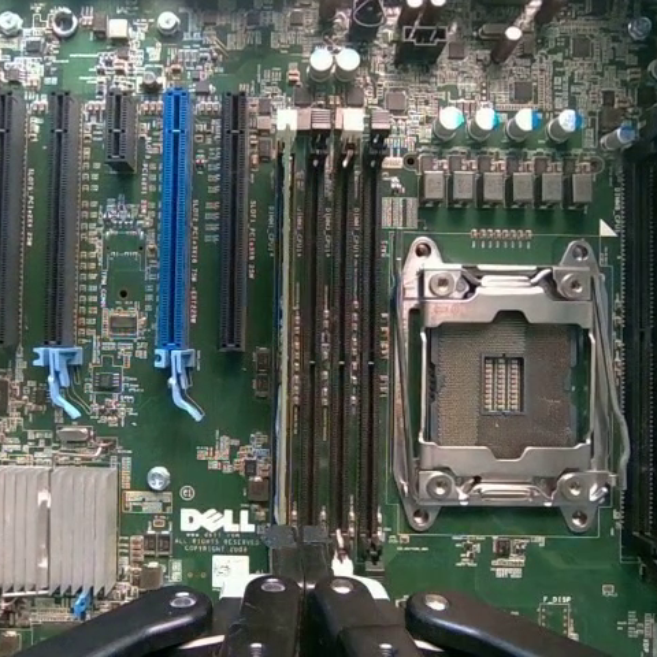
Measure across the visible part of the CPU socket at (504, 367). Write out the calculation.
Real size ≈ 8.4 cm
Opposite edges: (503, 505), (506, 265)
Size in pixels = √((506 - 503)² + (505 - 265)²) = 240 px
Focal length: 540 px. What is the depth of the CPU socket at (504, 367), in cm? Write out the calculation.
Depth = focal length × real size / size in pixels = 540 × 8.4 / 240 = 18.9 cm
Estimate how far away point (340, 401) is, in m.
0.191
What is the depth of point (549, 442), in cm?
18.9
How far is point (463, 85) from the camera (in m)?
0.196
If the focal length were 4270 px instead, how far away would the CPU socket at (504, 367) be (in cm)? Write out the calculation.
Depth = focal length × real size / size in pixels = 4270 × 8.4 / 240 = 149.4 cm
